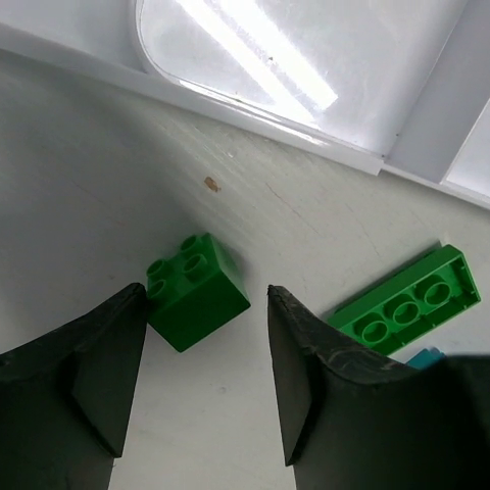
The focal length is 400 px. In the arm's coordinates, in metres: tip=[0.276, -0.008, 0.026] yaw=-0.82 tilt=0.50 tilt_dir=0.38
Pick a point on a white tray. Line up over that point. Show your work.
White tray: pixel (430, 92)
Going straight down, the gripper lands at: (205, 293)
Error right in the picture ≈ 0.081 m
Error up in the picture ≈ 0.069 m
Picture right, in the arm's axes = (cos(yaw), sin(yaw)) = (cos(-0.82), sin(-0.82)) = (0.682, -0.731)
Picture up, in the arm's axes = (-sin(yaw), cos(yaw)) = (0.731, 0.682)
Move = error right × picture right + error up × picture up = 0.081 × (0.682, -0.731) + 0.069 × (0.731, 0.682) = (0.106, -0.012) m
Goal = tip + move = (0.276, -0.008) + (0.106, -0.012) = (0.382, -0.020) m
Length of the move = √(0.106² + (-0.012)²) = 0.107 m
Lined up already (within 0.02 m)? 0.107 ≥ 0.02, so no
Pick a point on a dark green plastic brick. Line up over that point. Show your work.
Dark green plastic brick: pixel (414, 301)
Going straight down, the gripper lands at: (205, 293)
Error right in the picture ≈ 0.095 m
Error up in the picture ≈ -0.017 m
Picture right, in the arm's axes = (cos(yaw), sin(yaw)) = (cos(-0.82), sin(-0.82)) = (0.682, -0.731)
Picture up, in the arm's axes = (-sin(yaw), cos(yaw)) = (0.731, 0.682)
Move = error right × picture right + error up × picture up = 0.095 × (0.682, -0.731) + (-0.017) × (0.731, 0.682) = (0.052, -0.081) m
Goal = tip + move = (0.276, -0.008) + (0.052, -0.081) = (0.328, -0.089) m
Length of the move = √(0.052² + (-0.081)²) = 0.096 m
Lined up already (within 0.02 m)? 0.096 ≥ 0.02, so no
